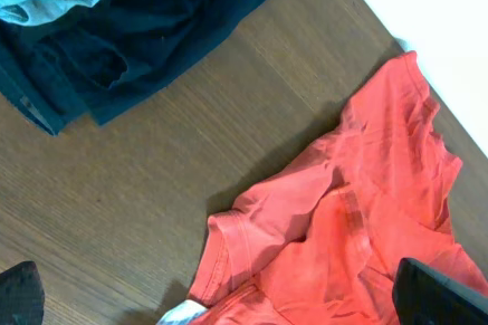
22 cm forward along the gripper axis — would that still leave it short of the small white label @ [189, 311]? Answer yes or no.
no

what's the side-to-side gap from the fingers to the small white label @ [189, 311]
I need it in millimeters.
left: 27

